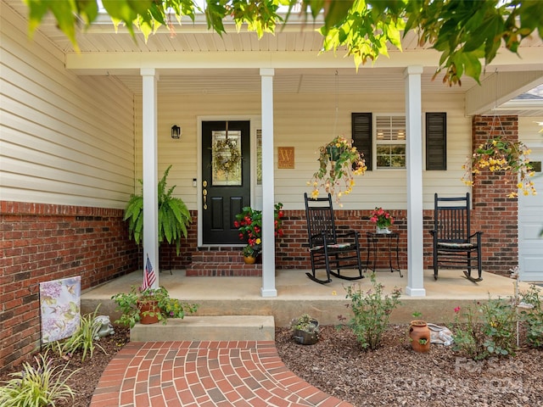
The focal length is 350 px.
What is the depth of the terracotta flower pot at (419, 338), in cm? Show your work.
Opposite edges: (419, 320), (419, 352)
Actual size ~ 25.6 cm
Apparent size = 352 - 320 = 32 px
Depth = focal length * actual size / apparent size = 350 * 25.6 / 32 = 280.0 cm
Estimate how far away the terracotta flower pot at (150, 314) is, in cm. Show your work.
Opposite edges: (148, 300), (148, 324)
Actual size ~ 21.3 cm
Apparent size = 324 - 300 = 24 px
Depth = focal length * actual size / apparent size = 350 * 21.3 / 24 = 310.6 cm
